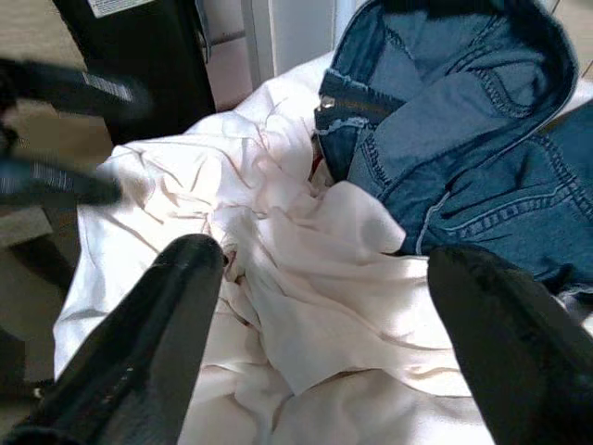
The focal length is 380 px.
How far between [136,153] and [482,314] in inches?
7.79

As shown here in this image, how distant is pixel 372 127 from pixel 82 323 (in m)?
0.218

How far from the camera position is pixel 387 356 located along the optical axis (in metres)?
0.186

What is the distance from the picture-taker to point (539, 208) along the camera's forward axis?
248 millimetres

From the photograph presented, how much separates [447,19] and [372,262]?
0.604 ft

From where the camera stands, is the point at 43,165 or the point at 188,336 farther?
the point at 43,165

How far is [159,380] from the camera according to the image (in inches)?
2.46

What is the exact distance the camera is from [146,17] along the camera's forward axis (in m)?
0.414

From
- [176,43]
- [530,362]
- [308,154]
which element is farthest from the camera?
[176,43]

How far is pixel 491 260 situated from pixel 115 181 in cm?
16.9

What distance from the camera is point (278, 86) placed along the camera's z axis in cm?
27.8

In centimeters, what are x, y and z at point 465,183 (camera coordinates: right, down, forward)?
(11.9, -2.5, 26.3)

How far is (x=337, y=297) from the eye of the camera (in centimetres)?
19.4

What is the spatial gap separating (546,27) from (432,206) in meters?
0.140

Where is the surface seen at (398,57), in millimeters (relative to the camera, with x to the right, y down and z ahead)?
(76, -119, 275)

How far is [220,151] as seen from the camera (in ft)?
0.728

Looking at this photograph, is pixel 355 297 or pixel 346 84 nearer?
pixel 355 297

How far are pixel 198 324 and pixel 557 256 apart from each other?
246 mm

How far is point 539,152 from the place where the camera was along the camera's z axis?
10.03 inches

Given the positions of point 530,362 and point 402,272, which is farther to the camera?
point 402,272

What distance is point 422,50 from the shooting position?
27.5cm

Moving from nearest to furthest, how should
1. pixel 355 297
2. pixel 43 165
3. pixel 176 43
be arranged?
1. pixel 43 165
2. pixel 355 297
3. pixel 176 43

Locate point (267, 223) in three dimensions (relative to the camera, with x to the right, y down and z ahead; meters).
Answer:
(-0.015, 0.003, 0.201)
